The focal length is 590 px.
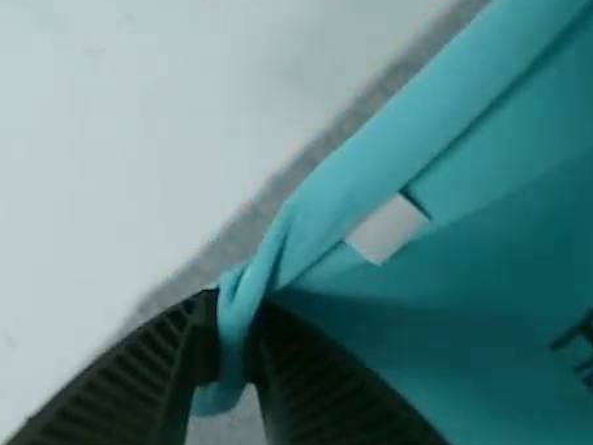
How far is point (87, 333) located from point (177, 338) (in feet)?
0.94

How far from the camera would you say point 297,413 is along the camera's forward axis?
0.10 m

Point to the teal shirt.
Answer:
(497, 317)

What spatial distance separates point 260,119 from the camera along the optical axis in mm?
333

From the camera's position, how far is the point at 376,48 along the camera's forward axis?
0.33m

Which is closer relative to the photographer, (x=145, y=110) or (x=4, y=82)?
(x=4, y=82)

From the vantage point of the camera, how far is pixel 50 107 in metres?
0.29

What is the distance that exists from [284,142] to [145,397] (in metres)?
0.26

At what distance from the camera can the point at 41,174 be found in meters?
0.31

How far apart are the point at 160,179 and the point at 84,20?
0.316 ft

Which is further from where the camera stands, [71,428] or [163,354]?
[163,354]

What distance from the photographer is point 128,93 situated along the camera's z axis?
30.0 cm

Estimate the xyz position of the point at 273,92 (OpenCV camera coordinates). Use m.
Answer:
(-0.013, -0.073, 0.326)

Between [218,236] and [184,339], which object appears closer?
[184,339]

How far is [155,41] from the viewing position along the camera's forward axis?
29.1 centimetres

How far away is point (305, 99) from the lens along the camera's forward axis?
1.100ft

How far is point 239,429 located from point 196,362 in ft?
0.62

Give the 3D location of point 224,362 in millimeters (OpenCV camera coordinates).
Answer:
(-15, 30, 127)
